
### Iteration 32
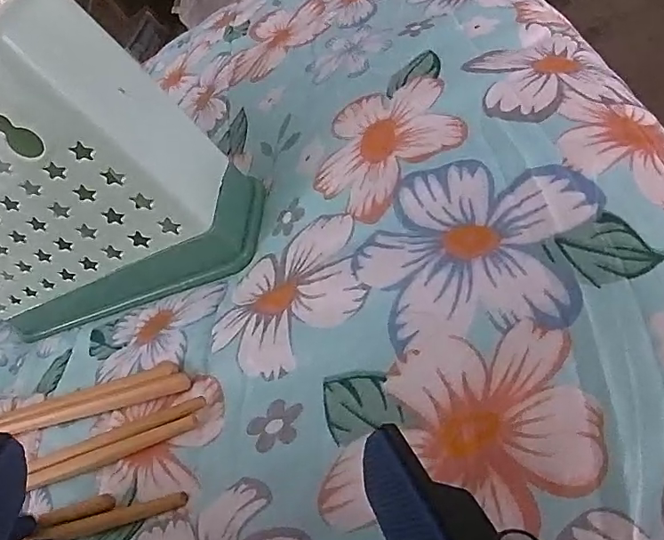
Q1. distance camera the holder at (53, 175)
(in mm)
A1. 195

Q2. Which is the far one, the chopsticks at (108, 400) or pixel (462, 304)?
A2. chopsticks at (108, 400)

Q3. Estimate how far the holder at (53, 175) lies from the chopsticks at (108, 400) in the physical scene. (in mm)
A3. 96


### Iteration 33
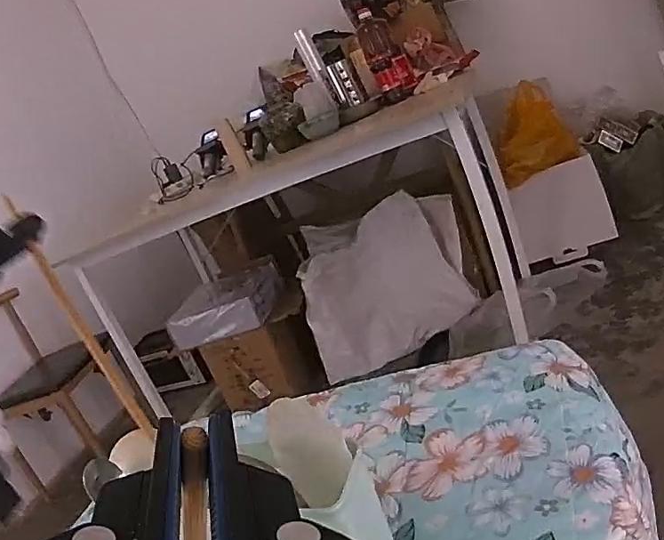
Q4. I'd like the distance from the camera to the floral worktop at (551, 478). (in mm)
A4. 375

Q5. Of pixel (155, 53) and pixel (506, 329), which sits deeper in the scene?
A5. pixel (155, 53)


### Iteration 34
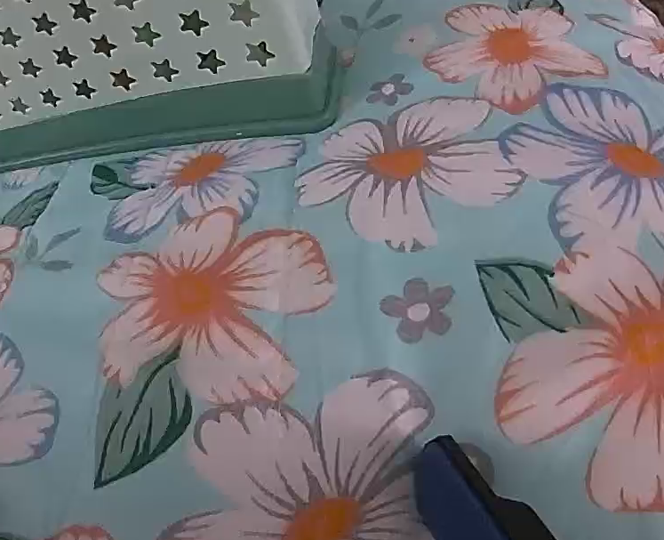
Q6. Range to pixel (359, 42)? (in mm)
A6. 217

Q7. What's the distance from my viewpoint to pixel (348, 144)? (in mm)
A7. 177

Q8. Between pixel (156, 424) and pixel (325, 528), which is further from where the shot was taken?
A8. pixel (156, 424)

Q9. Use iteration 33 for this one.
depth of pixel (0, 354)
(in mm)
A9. 1646

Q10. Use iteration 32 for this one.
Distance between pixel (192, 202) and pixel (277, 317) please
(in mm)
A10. 62

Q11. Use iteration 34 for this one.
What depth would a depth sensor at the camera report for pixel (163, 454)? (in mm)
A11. 119

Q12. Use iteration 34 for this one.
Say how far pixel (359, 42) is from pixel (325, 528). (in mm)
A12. 186

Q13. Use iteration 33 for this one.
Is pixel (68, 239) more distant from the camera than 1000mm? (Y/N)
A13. Y

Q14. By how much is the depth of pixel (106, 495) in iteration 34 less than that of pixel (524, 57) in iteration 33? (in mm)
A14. 1874

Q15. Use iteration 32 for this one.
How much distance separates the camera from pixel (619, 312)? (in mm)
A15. 122

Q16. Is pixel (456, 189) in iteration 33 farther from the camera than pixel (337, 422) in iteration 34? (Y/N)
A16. Y

